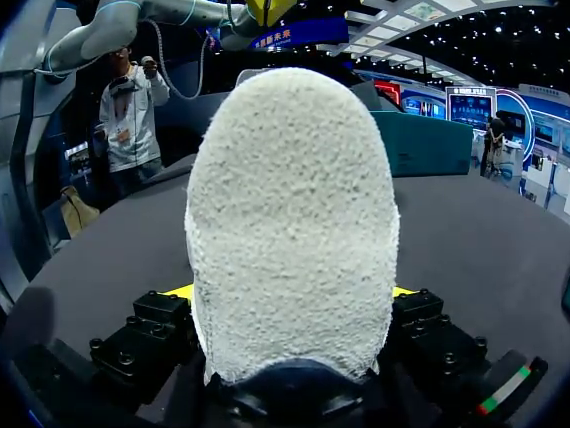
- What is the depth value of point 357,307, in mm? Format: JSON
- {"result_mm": 54}
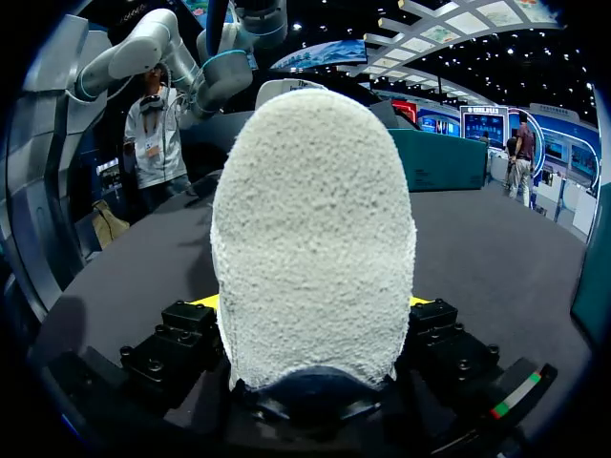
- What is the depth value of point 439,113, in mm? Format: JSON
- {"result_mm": 5231}
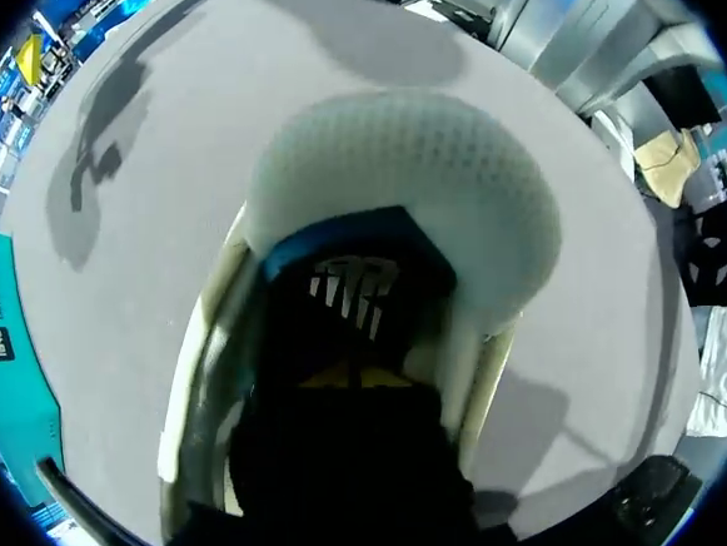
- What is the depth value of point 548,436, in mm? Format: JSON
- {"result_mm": 136}
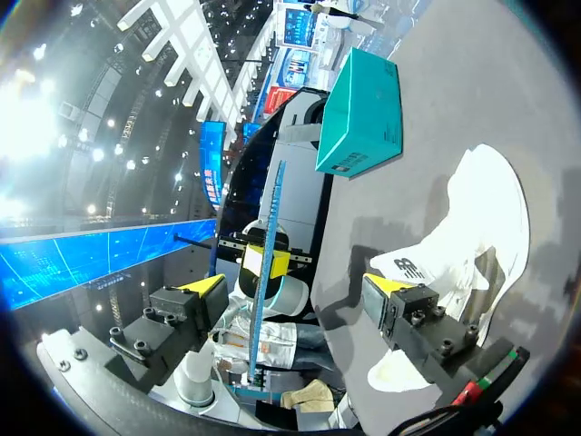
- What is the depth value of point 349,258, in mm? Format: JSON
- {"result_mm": 585}
